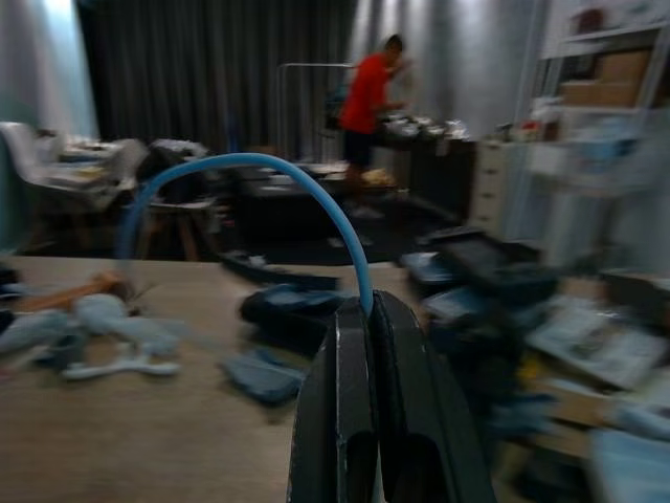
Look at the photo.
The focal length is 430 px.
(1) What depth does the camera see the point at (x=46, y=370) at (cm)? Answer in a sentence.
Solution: Relative to the camera, the point at (x=46, y=370) sits at a depth of 41.5 cm.
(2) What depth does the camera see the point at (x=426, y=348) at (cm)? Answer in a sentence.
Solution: Relative to the camera, the point at (x=426, y=348) sits at a depth of 8.4 cm.
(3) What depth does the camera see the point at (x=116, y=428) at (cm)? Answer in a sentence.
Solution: Relative to the camera, the point at (x=116, y=428) sits at a depth of 35.2 cm.
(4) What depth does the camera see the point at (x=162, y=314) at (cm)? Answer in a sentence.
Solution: Relative to the camera, the point at (x=162, y=314) sits at a depth of 53.5 cm.
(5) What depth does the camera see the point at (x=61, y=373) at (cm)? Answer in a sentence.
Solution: Relative to the camera, the point at (x=61, y=373) sits at a depth of 37.7 cm.
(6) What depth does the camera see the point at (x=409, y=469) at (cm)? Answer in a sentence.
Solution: Relative to the camera, the point at (x=409, y=469) sits at a depth of 6.8 cm.
